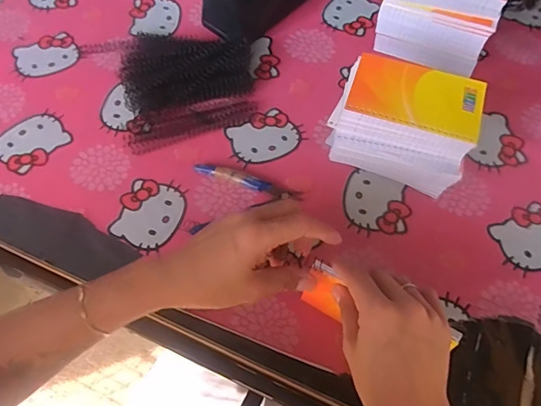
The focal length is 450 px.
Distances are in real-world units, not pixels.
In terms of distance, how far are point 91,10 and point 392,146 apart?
47.7 cm

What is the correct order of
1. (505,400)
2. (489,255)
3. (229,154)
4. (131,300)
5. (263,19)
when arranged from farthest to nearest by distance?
(263,19) → (229,154) → (489,255) → (505,400) → (131,300)

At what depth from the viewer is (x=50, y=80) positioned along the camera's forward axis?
23.15 inches

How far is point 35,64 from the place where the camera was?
59.7cm

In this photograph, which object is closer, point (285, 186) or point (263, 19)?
point (285, 186)

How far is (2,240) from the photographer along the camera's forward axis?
19.19 inches

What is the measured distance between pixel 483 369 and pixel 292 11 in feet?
1.699

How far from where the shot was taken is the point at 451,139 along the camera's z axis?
440 mm

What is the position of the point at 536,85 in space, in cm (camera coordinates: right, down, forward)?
(35.0, -15.5, 59.4)

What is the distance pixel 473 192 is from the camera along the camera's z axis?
0.514 m

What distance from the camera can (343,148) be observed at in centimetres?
48.3

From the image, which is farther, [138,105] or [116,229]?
[138,105]

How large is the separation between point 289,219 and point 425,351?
0.449 feet

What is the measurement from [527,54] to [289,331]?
506 mm

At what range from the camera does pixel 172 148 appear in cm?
53.5

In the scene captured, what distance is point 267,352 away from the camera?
43.6 cm

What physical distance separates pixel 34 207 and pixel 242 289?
28.8 cm

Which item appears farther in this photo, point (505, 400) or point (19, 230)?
point (19, 230)

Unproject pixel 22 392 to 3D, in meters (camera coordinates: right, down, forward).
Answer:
(-0.196, 0.150, 0.356)

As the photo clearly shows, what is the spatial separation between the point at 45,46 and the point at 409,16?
479mm

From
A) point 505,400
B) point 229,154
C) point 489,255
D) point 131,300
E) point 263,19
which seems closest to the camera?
point 131,300

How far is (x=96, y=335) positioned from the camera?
0.346m

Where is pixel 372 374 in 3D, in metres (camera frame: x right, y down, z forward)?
(0.073, 0.122, 0.323)
